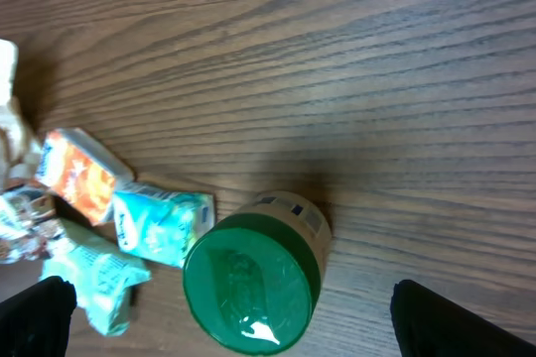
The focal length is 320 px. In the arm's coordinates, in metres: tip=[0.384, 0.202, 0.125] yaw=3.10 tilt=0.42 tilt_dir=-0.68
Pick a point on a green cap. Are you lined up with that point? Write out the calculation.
Green cap: pixel (251, 266)
Where the gripper would land: (280, 233)
Error right in the picture ≈ -0.010 m
Error up in the picture ≈ -0.013 m
Picture right, in the arm's axes = (cos(yaw), sin(yaw)) = (cos(3.10), sin(3.10)) = (-0.999, 0.042)
Picture up, in the arm's axes = (-sin(yaw), cos(yaw)) = (-0.042, -0.999)
Move = error right · picture right + error up · picture up = -0.010 · (-0.999, 0.042) + (-0.013) · (-0.042, -0.999) = (0.011, 0.013) m
Goal = tip + move = (0.384, 0.202) + (0.011, 0.013) = (0.395, 0.215) m
Distance to move = √(0.011² + 0.013²) = 0.017 m
Lined up (within 0.02 m)? 0.017 < 0.02, so yes
